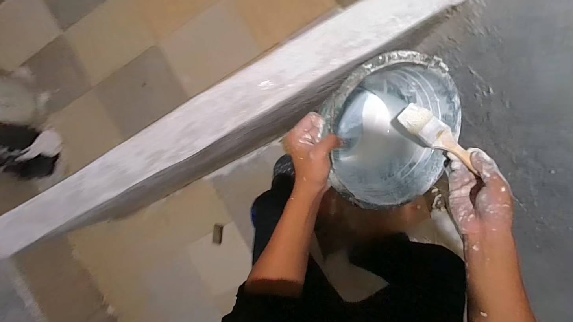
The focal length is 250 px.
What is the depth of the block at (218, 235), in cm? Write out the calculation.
Edges: (218, 223), (216, 244)
True size parallel to the image plane ~ 10.3 cm
Size in pixels = sqrt((218 - 216)**2 + (244 - 223)**2) = 21 px
Depth = focal length * true size / size in pixels = 250 * 10.3 / 21 = 122.6 cm
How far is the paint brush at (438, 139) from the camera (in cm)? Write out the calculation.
Edges: (397, 114), (480, 175)
True size parallel to the image plane ~ 16.9 cm
Size in pixels = sqrt((480 - 397)**2 + (175 - 114)**2) = 103 px
Depth = focal length * true size / size in pixels = 250 * 16.9 / 103 = 41.0 cm
